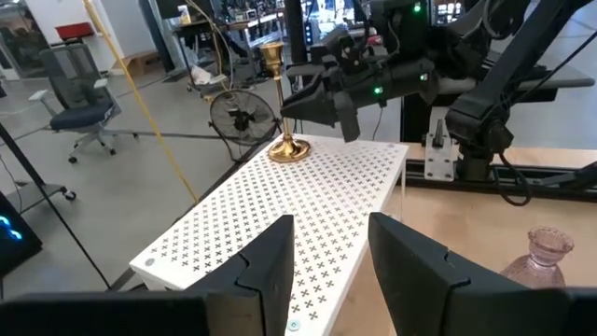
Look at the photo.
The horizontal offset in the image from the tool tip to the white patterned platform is 1.0 inches right.
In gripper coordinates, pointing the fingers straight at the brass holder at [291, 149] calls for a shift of 1.0 inches left and 2.7 inches down.
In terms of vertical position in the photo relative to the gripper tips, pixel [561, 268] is further down.
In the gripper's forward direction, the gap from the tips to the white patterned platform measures 9.7 inches.
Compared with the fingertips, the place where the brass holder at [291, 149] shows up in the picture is higher.
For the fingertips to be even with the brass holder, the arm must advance 13.3 inches.
